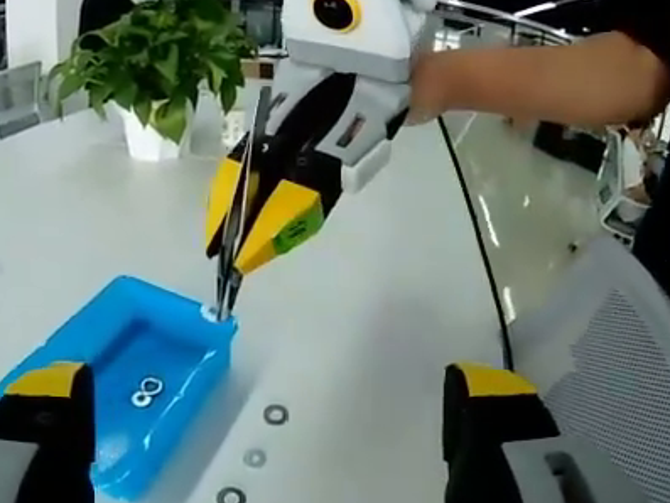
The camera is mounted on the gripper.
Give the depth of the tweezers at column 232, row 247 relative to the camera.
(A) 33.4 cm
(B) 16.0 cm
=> B
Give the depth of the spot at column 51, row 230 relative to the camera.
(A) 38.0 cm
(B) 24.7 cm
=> A
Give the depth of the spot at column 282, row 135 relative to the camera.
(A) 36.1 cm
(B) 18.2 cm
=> B
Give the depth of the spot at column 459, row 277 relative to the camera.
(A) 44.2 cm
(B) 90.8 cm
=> A
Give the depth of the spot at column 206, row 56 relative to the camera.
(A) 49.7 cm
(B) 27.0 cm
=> A
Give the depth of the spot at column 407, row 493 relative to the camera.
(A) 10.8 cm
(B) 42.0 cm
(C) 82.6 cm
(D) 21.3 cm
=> D
